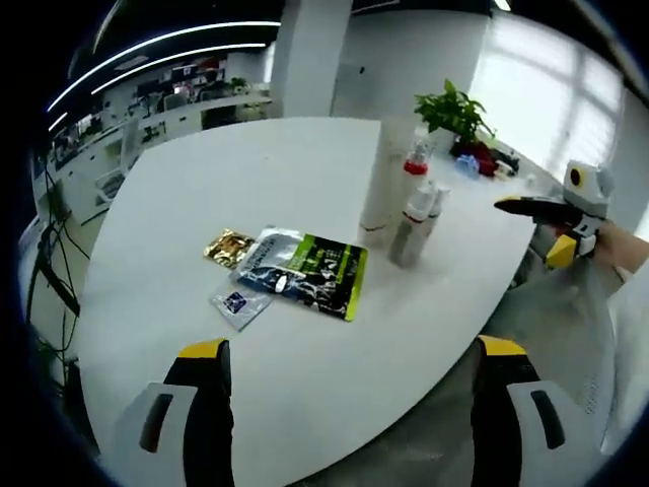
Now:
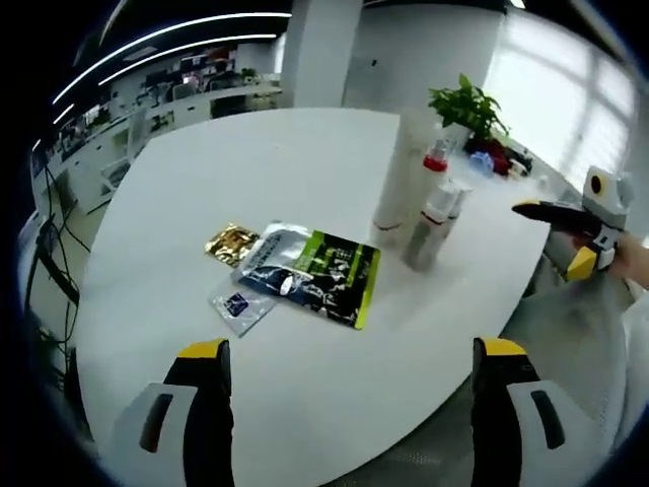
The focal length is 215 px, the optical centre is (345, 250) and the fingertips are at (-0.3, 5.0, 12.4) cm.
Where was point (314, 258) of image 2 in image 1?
[306, 259]
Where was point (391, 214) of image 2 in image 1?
[376, 216]
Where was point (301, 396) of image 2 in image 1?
[297, 385]
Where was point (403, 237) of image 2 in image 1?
[388, 237]
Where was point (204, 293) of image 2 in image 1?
[204, 294]
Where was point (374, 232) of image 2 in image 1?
[361, 234]
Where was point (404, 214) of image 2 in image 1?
[387, 215]
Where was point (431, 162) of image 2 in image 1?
[411, 167]
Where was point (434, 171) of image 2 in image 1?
[414, 175]
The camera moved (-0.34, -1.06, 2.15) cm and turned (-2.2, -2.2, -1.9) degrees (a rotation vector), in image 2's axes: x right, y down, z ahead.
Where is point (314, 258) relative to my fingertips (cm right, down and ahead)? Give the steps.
Match in image 1: (306, 259)
Lens distortion: small
Without the rotation = (306, 259) rotated by (2.2, 2.2, 1.9) degrees = (314, 250)
Disparity in y = 250 - 258 = -8 px, too small to triangulate
Estimated depth ≈ 26.3 cm
Right of the camera = (x - centre x) * depth / focal length = (314 - 345) * 26.3 / 215 = -3.8 cm
Down from the camera = (y - centre y) * depth / focal length = (258 - 250) * 26.3 / 215 = 1.0 cm
From the fingertips = (right, down, depth) - fingertips = (-3.8, 1.0, 26.3) - (-0.3, 5.0, 12.4) = (-3.5, -4.0, 13.9) cm
Between the fingers? no
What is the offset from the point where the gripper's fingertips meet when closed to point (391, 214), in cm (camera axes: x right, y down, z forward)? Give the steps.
Match in image 1: (376, 216)
Lens distortion: small
Without the rotation = (376, 216) rotated by (2.2, 2.2, 1.9) degrees = (386, 208)
Disparity in y = 208 - 214 = -6 px, too small to triangulate
Estimated depth ≈ 26.2 cm
Right of the camera ≈ 5.8 cm
Down from the camera ≈ -4.4 cm
From the fingertips = (right, down, depth) - fingertips = (5.8, -4.4, 26.2) - (-0.3, 5.0, 12.4) = (6.1, -9.4, 13.8) cm
Between the fingers? no
